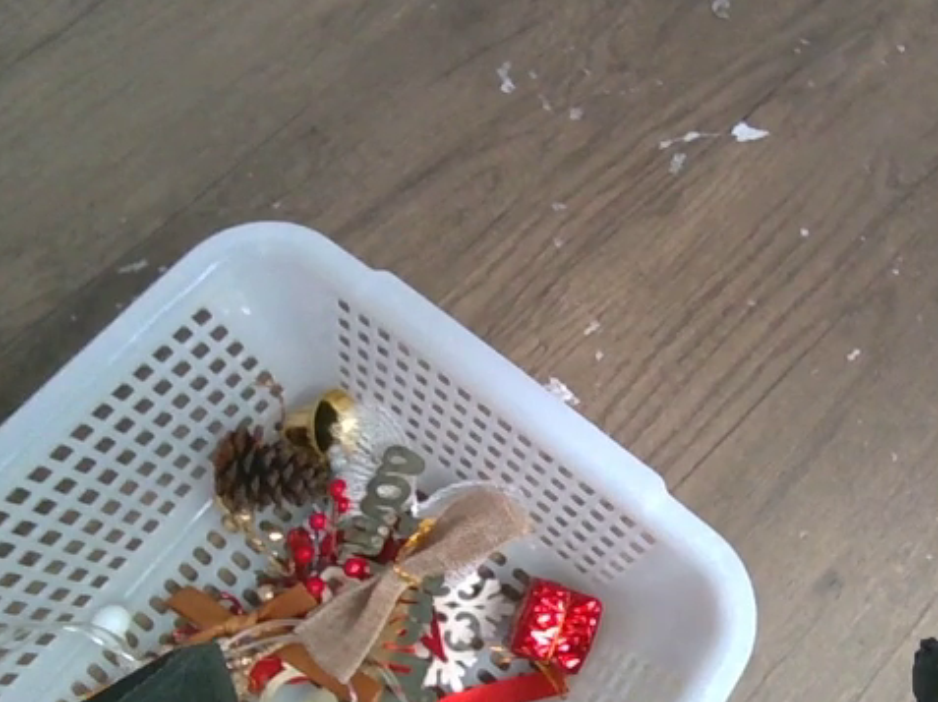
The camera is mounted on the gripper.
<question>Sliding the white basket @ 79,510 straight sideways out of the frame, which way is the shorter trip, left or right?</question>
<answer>left</answer>
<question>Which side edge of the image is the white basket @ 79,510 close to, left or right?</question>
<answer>left</answer>
